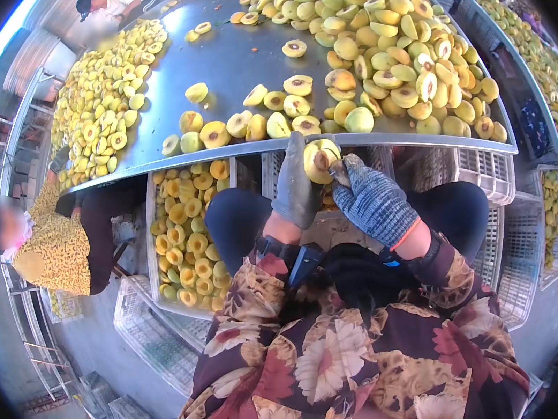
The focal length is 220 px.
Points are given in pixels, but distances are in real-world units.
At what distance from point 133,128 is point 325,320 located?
76.3cm

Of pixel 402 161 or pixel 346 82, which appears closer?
pixel 346 82

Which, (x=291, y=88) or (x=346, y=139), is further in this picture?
(x=291, y=88)

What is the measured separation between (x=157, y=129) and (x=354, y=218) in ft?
1.940

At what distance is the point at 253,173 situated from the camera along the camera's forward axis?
2.520 feet

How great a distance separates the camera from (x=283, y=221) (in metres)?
0.304

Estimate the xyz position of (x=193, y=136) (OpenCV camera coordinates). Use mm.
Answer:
(-194, -166, 438)

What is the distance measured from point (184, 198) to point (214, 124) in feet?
0.940

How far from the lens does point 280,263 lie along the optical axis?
0.300 meters

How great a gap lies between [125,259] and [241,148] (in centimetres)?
109.6

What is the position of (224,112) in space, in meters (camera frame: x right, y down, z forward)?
(-0.138, -0.244, 0.489)

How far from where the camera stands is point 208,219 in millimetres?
413

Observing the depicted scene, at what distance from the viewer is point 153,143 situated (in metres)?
0.534

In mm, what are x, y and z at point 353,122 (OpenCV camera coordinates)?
(142, -166, 370)

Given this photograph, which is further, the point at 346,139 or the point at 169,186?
the point at 169,186

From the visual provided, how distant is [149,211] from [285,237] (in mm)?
593

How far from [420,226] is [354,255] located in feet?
0.655

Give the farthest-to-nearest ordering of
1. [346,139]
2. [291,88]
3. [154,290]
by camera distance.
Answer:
[154,290] > [291,88] > [346,139]

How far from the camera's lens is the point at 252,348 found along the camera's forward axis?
22.3cm

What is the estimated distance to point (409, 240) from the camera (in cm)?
22.9

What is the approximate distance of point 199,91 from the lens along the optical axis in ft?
1.522

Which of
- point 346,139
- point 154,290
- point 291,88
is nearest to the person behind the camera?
point 346,139

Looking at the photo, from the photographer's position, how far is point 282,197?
0.293 meters
